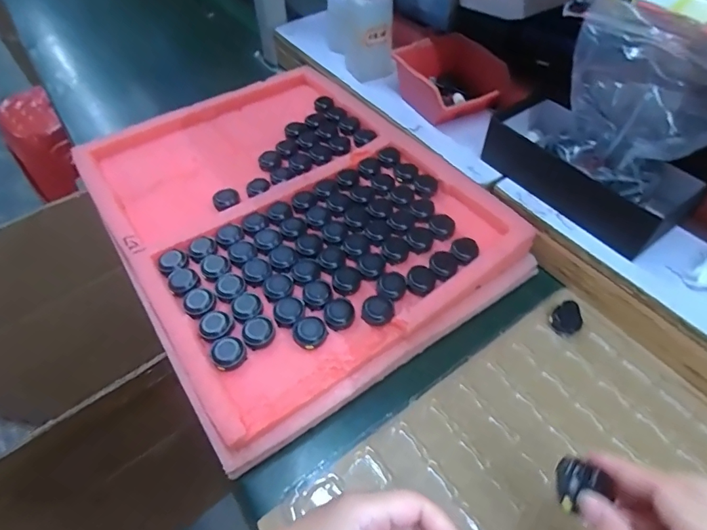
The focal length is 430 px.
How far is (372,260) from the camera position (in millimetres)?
447

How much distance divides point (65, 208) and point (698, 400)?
967 mm

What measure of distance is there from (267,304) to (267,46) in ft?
1.764

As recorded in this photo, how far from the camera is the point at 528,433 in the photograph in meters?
0.375

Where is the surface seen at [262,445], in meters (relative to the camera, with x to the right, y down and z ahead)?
(-0.077, 0.152, 0.360)

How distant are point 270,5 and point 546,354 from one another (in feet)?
2.170

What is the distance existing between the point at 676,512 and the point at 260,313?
1.069ft

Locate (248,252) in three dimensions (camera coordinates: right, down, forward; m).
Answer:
(-0.112, -0.013, 0.455)

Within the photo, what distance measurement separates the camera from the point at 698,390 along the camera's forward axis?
0.391m

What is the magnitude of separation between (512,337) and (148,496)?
2.129ft

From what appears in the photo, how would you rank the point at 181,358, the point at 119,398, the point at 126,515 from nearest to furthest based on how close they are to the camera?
the point at 181,358
the point at 119,398
the point at 126,515

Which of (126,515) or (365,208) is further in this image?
(126,515)

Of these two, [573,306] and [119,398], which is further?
[119,398]

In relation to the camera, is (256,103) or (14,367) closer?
(256,103)

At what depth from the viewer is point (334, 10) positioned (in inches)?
24.45

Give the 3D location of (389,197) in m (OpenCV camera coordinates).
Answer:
(0.043, -0.079, 0.505)

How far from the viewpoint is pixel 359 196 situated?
50.6cm

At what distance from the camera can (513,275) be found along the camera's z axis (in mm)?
465

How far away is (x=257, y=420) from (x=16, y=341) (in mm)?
827

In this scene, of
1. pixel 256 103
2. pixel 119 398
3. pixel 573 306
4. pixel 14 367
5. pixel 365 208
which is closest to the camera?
pixel 573 306

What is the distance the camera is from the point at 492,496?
343mm

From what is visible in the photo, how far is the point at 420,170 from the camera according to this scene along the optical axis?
527mm

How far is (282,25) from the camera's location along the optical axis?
0.720 m
